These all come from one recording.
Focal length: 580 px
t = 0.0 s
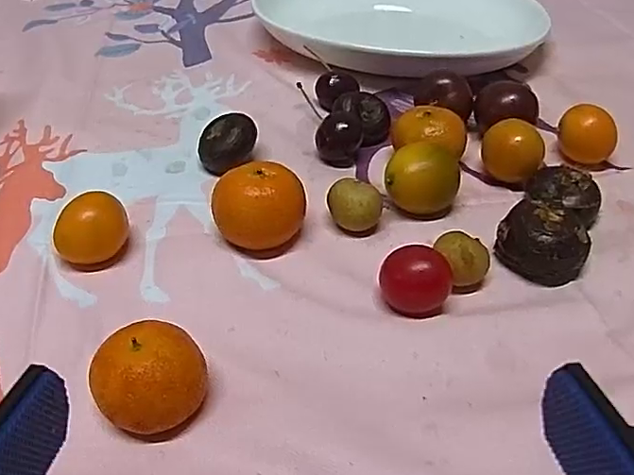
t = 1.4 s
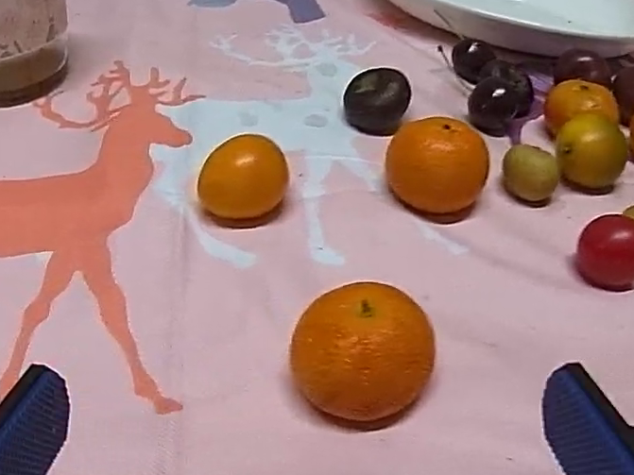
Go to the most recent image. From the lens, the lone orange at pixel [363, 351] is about 158 millimeters away.
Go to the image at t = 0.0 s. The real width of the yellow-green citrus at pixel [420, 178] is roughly 40 millimeters.
